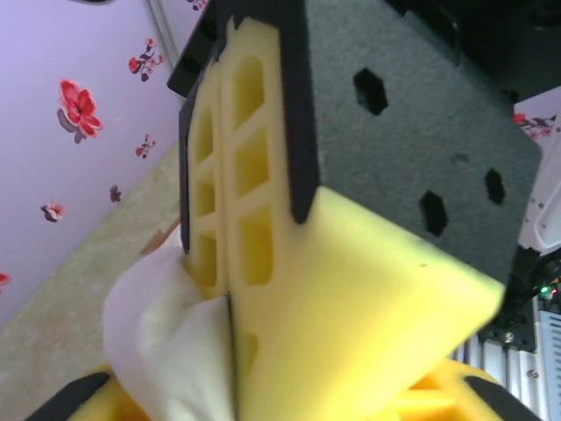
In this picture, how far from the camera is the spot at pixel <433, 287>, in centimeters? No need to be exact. In camera coordinates, the spot at pixel <433, 287> has a depth of 4 centimeters.
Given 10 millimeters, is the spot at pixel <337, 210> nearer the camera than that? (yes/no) No
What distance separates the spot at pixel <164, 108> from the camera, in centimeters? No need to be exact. Along the camera's viewing axis, the spot at pixel <164, 108> is 88 centimeters out.
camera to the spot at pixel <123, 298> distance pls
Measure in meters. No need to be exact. The camera is separated from the spot at pixel <123, 298> by 0.07 meters.
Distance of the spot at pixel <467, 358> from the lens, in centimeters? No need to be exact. The range from the camera to the spot at pixel <467, 358> is 48 centimeters.
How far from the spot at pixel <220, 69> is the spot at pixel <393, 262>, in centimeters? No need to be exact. The distance separating the spot at pixel <393, 262> and the spot at pixel <220, 69> is roughly 4 centimeters.
